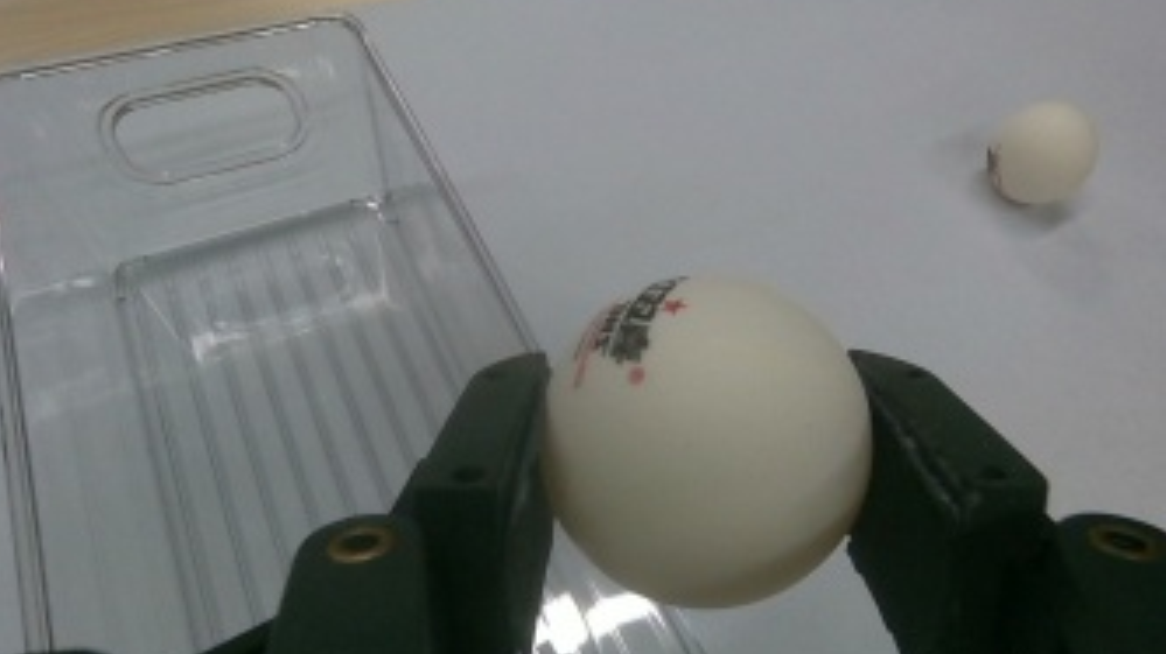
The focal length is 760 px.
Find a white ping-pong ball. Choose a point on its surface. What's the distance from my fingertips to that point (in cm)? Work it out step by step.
Where the fingertips would meet: pixel (688, 418), depth ≈ 11.4 cm
White ping-pong ball: pixel (709, 410), depth ≈ 6.8 cm
Forward = object depth - fingertip depth = 6.8 - 11.4 = -4.6 cm
Right of the fingertips ≈ -0.2 cm
Down from the fingertips ≈ -0.4 cm
Straight-line distance = sqrt(forward^2 + right^2 + down^2) = sqrt((-4.6)^2 + (-0.2)^2 + (-0.4)^2) = 4.6 cm
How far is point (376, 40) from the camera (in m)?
0.329
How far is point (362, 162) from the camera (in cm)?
28.6
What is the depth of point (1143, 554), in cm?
6.4
